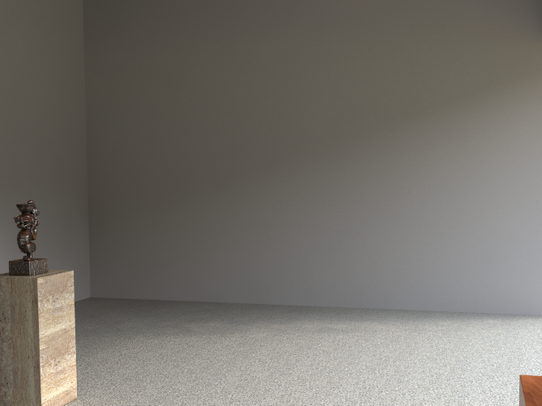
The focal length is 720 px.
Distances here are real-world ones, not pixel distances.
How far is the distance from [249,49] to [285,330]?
2753 millimetres

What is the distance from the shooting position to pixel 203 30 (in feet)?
22.9

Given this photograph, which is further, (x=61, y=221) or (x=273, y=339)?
(x=61, y=221)

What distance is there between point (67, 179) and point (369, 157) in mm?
2917

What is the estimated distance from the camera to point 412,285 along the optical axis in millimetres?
6482

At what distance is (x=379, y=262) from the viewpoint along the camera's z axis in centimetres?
656

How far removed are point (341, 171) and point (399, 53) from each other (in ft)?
3.82

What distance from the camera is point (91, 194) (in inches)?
290

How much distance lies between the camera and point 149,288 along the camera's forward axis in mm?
7218

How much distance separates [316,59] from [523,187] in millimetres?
2184

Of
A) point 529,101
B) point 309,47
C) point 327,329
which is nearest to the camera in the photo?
point 327,329

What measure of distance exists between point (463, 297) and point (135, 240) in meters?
3.24

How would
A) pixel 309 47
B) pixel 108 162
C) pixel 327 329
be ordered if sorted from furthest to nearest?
pixel 108 162 → pixel 309 47 → pixel 327 329

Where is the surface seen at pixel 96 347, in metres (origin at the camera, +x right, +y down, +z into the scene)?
(-1.24, 1.03, 5.09)

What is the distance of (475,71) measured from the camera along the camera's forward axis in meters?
6.29

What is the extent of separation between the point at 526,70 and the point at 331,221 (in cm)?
214

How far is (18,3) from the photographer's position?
6.32 metres

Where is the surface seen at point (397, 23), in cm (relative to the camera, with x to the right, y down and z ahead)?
(113, -159, 647)

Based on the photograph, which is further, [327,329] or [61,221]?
[61,221]

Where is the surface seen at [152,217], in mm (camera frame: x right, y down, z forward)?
(-1178, 147, 7184)

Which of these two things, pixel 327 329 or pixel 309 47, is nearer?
pixel 327 329

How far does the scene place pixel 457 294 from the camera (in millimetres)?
6375

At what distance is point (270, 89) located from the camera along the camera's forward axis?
6.81 metres
